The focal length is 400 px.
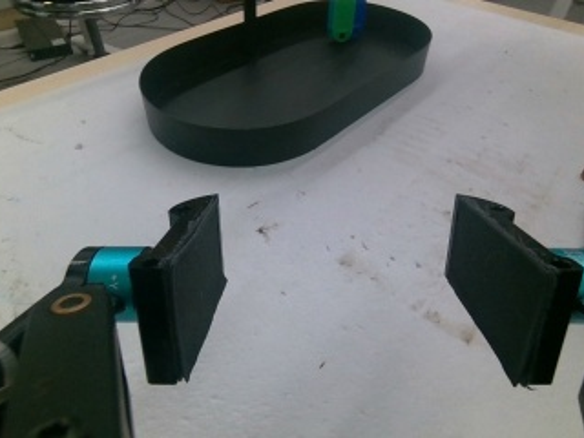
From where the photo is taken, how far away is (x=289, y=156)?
272 millimetres

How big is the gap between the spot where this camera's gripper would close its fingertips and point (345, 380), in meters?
0.083

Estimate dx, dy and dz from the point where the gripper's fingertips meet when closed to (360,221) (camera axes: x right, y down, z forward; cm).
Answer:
(2.8, -0.5, 12.1)

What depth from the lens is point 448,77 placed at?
372 mm

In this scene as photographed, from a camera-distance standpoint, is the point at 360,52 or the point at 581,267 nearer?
the point at 581,267

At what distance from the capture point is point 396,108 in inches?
12.95

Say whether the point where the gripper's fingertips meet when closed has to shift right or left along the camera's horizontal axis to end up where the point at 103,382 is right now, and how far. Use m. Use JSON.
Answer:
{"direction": "left", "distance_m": 0.037}

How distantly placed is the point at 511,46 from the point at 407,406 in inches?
16.98

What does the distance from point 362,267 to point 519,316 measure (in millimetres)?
132

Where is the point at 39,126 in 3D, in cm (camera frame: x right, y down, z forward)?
(-19.0, -7.0, 29.9)

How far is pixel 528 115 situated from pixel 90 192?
1.121ft

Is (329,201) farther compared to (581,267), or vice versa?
(329,201)

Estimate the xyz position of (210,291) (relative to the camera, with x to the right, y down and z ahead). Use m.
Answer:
(-0.020, 0.018, 0.098)

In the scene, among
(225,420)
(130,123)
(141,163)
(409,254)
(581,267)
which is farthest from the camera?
(130,123)

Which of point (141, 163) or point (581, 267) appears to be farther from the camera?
point (141, 163)

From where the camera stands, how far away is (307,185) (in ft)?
0.838

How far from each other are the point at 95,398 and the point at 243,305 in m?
0.143

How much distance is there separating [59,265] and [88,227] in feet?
0.092

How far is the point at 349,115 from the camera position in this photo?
0.978ft

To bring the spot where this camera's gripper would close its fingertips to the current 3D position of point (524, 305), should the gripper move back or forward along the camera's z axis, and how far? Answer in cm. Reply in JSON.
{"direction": "back", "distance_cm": 3.6}

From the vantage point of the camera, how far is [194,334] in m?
0.085

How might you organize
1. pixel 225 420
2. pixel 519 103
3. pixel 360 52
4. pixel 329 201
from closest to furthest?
1. pixel 225 420
2. pixel 329 201
3. pixel 519 103
4. pixel 360 52

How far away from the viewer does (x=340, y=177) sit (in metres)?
0.262

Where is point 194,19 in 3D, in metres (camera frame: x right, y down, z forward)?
(-0.532, -1.092, 2.152)

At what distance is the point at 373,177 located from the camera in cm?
26.3

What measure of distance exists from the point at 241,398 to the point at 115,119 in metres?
0.240

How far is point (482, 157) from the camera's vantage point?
0.282 m
